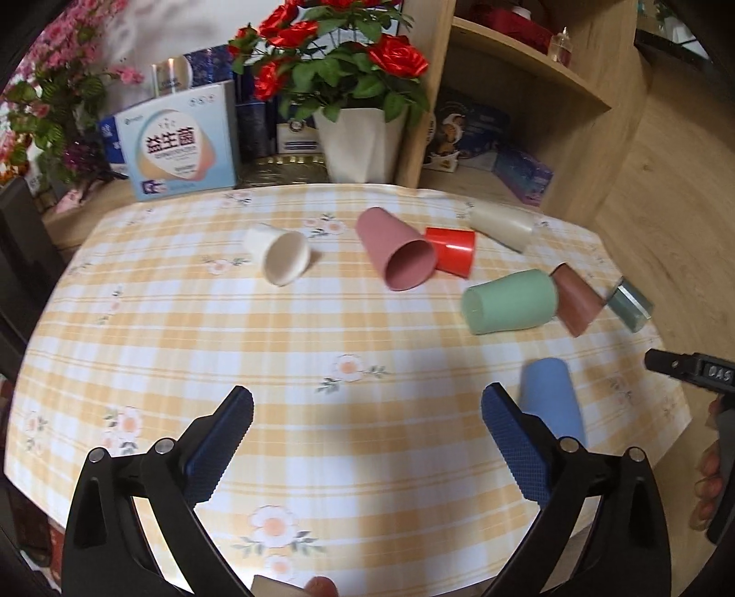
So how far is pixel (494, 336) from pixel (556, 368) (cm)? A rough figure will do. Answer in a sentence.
My estimate is 9 cm.

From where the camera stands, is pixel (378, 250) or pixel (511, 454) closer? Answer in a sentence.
Pixel (511, 454) is closer to the camera.

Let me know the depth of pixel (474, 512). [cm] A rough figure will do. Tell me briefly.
Roughly 18 cm.

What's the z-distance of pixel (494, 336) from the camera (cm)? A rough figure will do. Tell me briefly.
31 cm or so.

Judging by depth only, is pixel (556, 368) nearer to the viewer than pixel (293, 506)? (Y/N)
N.

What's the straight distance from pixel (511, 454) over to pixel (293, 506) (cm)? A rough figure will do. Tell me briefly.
roughly 18 cm

